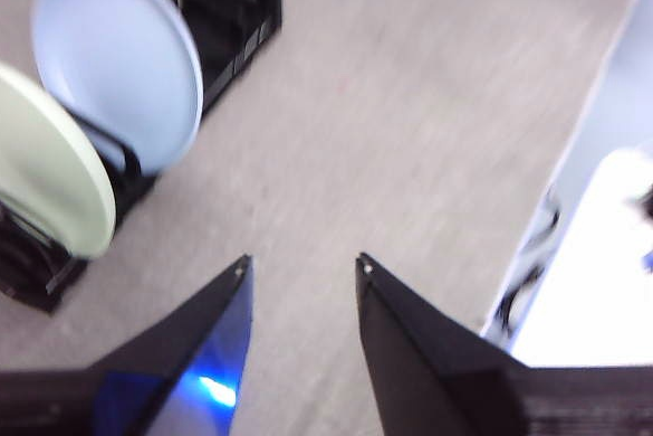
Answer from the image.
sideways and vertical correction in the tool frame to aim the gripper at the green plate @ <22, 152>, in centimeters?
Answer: left: 26.0 centimeters, down: 7.9 centimeters
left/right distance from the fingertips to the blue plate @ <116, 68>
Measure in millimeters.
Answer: left: 181 millimeters
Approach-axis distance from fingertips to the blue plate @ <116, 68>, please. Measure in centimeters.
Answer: around 37.9 centimeters
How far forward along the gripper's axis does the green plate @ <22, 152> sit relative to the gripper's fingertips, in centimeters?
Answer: around 33.0 centimeters
